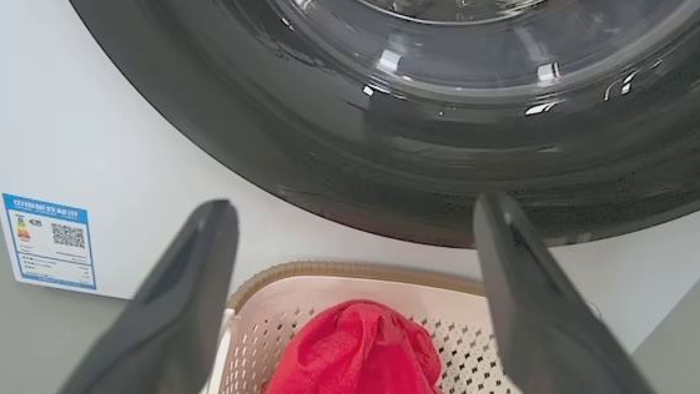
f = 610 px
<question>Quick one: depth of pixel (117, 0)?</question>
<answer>roughly 0.356 m</answer>
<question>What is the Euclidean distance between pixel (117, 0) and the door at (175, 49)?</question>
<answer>roughly 0.043 m</answer>
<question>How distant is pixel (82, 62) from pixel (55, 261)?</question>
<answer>roughly 0.234 m</answer>
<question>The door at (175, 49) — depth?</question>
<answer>roughly 0.374 m</answer>
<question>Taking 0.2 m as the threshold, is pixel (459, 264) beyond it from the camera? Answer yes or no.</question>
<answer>yes</answer>
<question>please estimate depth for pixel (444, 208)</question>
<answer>roughly 0.444 m</answer>
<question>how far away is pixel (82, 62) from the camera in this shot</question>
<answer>roughly 0.425 m</answer>
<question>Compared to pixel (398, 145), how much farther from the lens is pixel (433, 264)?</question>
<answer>roughly 0.129 m</answer>
